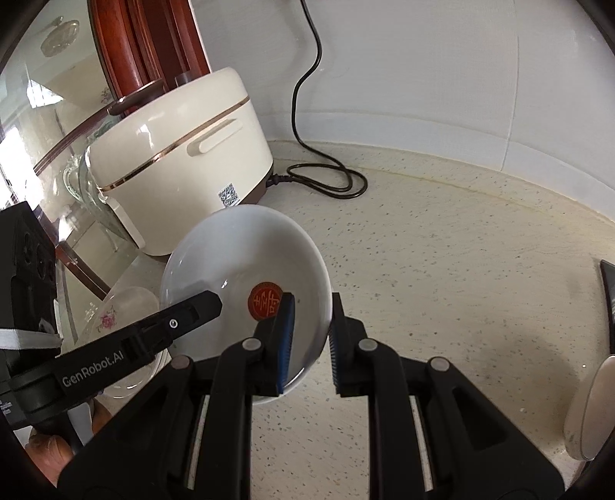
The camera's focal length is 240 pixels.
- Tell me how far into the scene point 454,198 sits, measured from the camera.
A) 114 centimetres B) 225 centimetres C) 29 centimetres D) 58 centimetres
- C) 29 centimetres
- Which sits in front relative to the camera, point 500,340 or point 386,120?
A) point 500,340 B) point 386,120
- A) point 500,340
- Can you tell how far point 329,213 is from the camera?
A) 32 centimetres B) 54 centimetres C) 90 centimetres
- A) 32 centimetres
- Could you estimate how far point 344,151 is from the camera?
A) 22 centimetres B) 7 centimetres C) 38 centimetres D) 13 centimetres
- C) 38 centimetres
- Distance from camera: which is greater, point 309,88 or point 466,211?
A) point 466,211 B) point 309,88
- B) point 309,88
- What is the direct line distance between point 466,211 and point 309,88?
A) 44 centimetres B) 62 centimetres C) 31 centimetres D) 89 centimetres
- C) 31 centimetres
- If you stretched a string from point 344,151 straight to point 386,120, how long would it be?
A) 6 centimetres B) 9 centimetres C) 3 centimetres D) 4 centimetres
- B) 9 centimetres
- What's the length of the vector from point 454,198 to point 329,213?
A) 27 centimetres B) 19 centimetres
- B) 19 centimetres
